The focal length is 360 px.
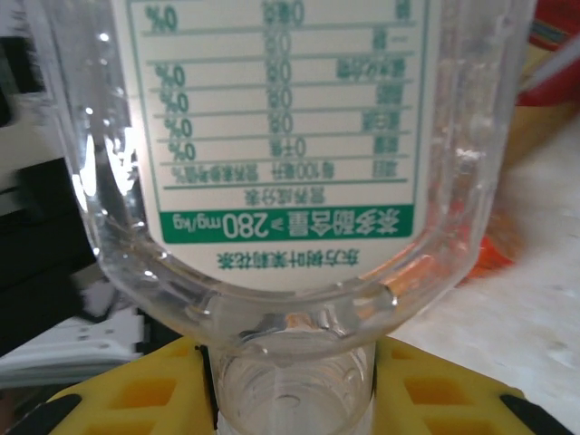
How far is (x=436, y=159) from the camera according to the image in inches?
2.44

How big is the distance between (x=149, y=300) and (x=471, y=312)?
286 mm

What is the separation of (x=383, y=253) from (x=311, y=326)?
0.064 ft

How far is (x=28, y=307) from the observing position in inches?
6.01

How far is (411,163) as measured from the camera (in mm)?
61

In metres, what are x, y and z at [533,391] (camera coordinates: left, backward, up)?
(-0.168, -0.244, -0.118)

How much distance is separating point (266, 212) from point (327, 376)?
0.040m

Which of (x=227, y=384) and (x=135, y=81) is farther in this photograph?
(x=227, y=384)

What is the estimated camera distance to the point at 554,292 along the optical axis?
24.5 cm

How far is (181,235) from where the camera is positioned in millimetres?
63

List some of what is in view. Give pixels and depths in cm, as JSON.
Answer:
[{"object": "bottle", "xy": [290, 136], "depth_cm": 5.8}]

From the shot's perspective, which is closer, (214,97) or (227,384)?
(214,97)

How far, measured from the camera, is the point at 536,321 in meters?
0.250

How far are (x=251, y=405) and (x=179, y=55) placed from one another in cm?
7.2

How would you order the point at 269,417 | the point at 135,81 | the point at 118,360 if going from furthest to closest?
the point at 118,360, the point at 269,417, the point at 135,81

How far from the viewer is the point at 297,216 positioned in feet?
0.203

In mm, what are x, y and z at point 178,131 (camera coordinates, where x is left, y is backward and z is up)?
(18, -58, 15)

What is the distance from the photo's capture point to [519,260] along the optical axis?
26.5 cm
